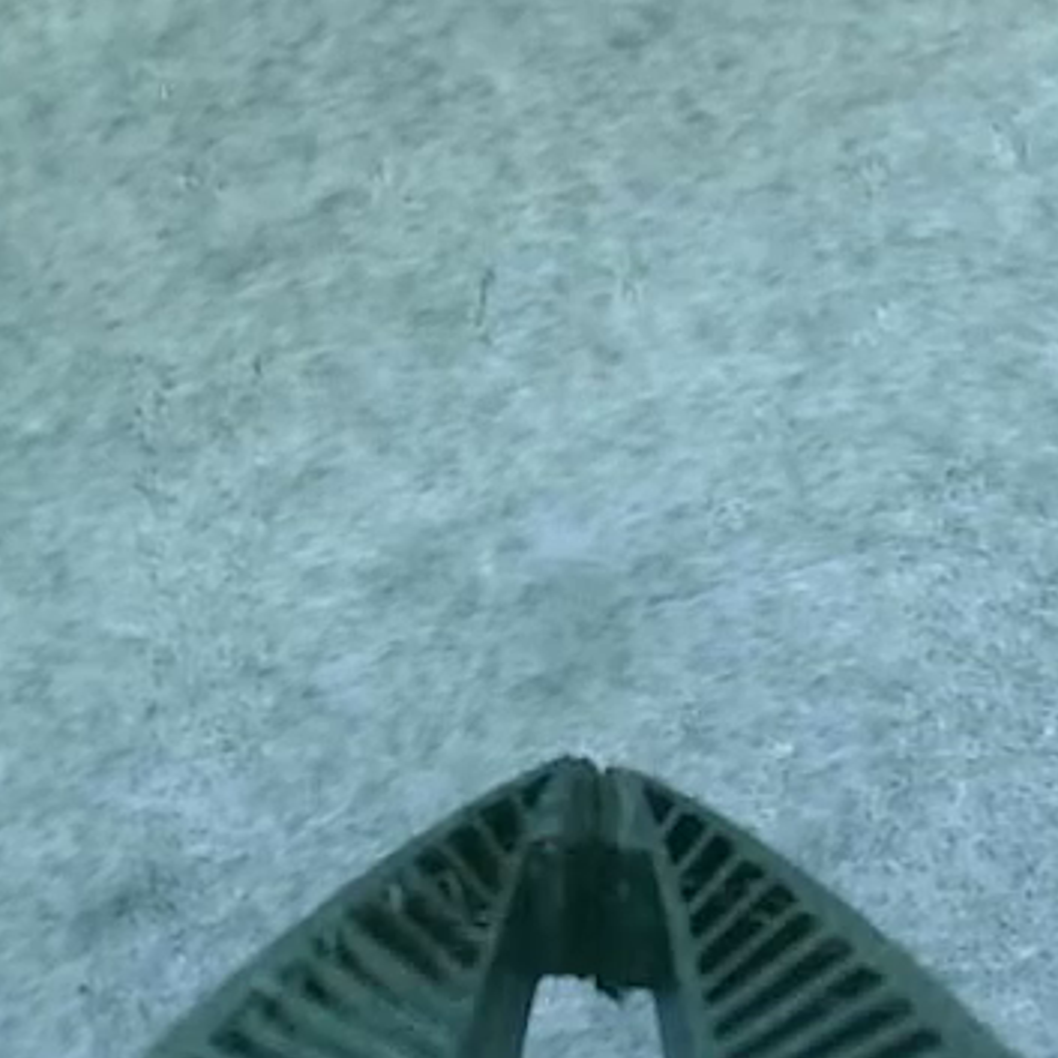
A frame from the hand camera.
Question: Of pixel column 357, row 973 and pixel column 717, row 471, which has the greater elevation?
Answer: pixel column 357, row 973

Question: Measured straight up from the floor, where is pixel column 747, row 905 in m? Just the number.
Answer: 0.084

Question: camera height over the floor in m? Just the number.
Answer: 0.193

